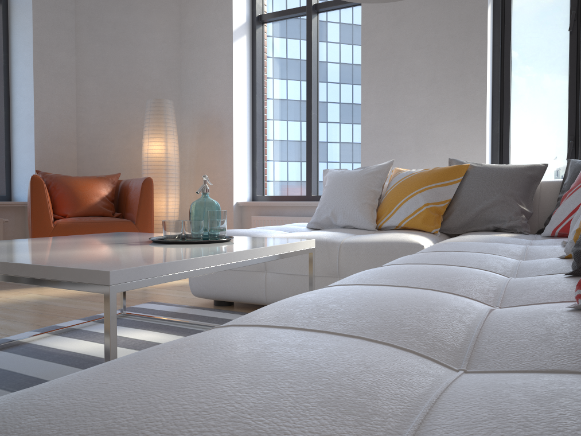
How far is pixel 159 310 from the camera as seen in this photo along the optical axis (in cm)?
276

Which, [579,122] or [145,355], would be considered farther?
[579,122]

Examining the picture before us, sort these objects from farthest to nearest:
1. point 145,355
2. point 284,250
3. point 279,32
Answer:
point 279,32 → point 284,250 → point 145,355

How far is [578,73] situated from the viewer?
155 inches

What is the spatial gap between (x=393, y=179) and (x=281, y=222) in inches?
71.0

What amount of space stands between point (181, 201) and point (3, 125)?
175 centimetres

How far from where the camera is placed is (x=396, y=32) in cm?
415

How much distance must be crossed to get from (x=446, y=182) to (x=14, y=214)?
3.73 m

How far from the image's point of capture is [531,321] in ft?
2.41

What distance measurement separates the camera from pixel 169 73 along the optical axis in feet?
17.0

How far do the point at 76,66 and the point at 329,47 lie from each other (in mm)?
2451

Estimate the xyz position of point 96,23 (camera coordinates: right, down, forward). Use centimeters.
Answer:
(-189, -190, 495)

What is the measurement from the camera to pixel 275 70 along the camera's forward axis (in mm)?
5210

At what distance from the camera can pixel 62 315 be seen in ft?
8.78

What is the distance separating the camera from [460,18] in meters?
3.92

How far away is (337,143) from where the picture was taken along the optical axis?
4919mm

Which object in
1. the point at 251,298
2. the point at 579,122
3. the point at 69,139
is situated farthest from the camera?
the point at 69,139

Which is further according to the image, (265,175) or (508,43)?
(265,175)

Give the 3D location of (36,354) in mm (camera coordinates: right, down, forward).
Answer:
(-973, 525, 1950)

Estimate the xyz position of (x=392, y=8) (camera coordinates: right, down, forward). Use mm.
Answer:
(830, -1715, 4163)

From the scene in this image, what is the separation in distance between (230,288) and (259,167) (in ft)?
8.72

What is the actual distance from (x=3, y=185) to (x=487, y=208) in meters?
4.18

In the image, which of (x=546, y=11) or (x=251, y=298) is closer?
(x=251, y=298)
